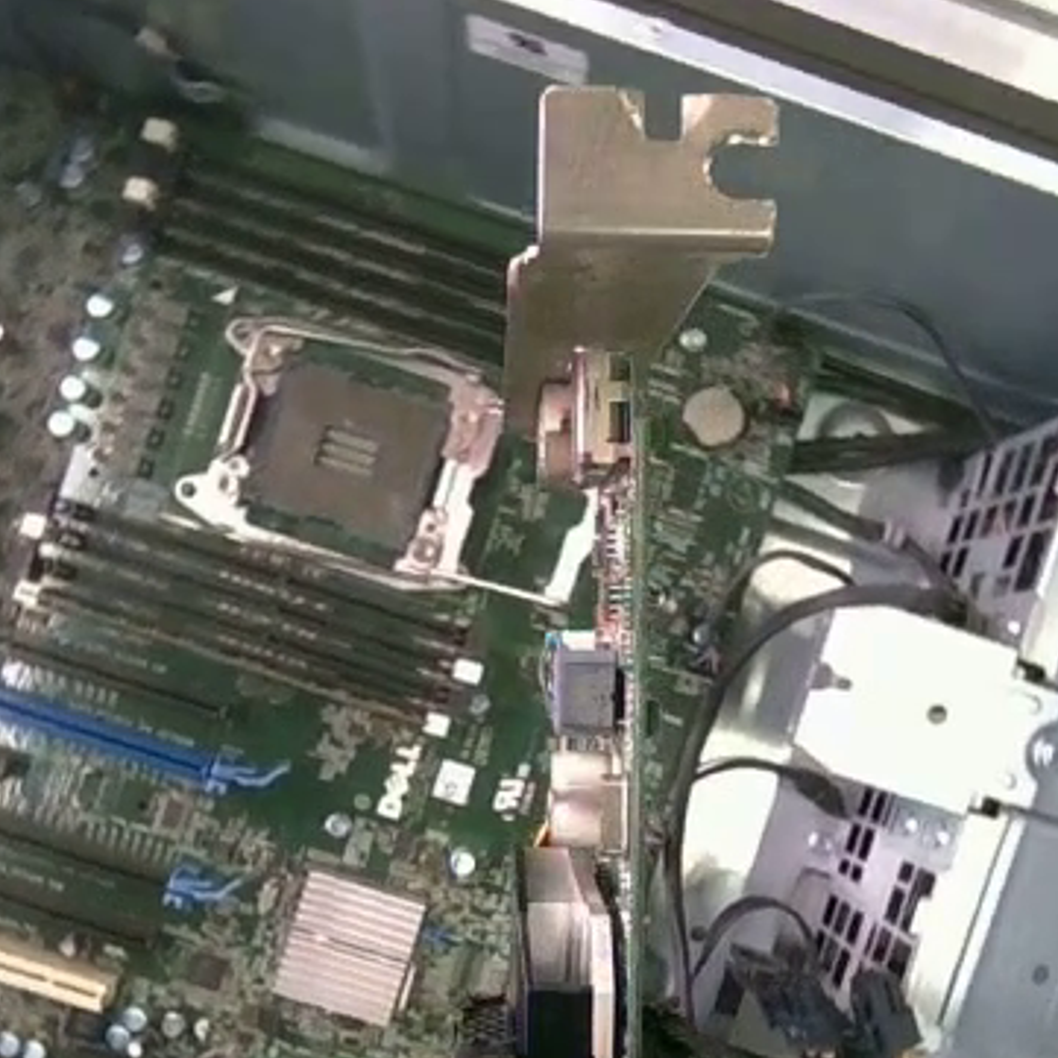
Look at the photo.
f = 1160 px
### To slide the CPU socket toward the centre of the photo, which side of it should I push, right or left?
left

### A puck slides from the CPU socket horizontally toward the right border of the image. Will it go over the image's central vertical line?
yes

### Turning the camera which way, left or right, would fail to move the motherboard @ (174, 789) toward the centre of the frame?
right

